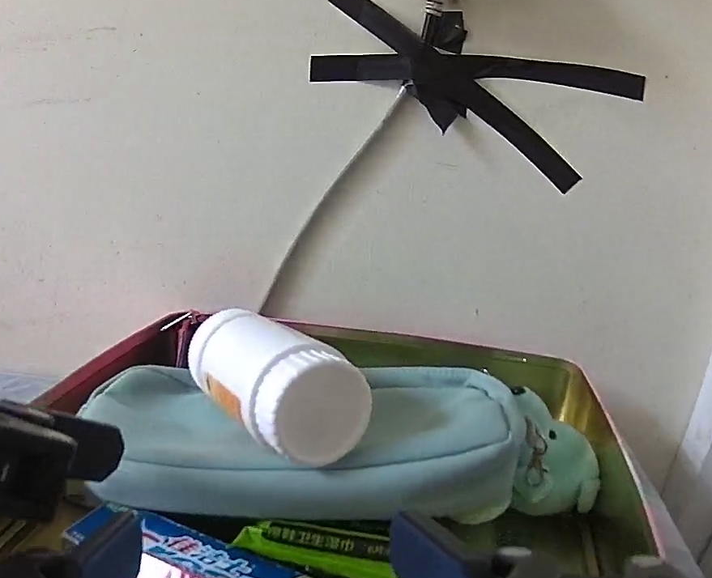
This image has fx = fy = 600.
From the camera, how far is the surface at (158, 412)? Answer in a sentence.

Along the camera's viewing axis, the surface at (158, 412) is 27.9 cm out.

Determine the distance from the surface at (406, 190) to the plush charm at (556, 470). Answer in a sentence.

The straight-line distance between the surface at (406, 190) and the plush charm at (556, 470) is 21.3 cm.

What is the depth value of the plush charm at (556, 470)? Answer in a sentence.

From the lens, the plush charm at (556, 470) is about 29.3 cm away.

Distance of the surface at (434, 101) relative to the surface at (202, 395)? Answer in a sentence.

The estimated distance from the surface at (434, 101) to the surface at (202, 395) is 24.2 cm.

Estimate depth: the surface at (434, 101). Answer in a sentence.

The distance between the lens and the surface at (434, 101) is 39.2 cm.

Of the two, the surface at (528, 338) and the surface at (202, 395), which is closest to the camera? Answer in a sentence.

The surface at (528, 338) and the surface at (202, 395) differ in depth, and the closer of them is the surface at (202, 395).

